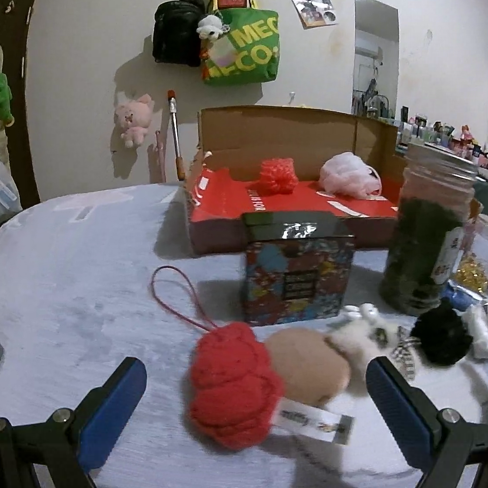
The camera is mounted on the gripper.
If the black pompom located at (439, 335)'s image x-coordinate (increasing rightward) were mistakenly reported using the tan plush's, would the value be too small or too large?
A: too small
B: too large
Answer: A
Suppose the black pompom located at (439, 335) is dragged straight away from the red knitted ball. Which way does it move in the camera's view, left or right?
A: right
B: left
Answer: A
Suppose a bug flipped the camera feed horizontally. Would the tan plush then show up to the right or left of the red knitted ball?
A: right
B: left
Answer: B
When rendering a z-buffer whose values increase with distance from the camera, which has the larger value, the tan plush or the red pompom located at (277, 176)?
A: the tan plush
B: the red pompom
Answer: B
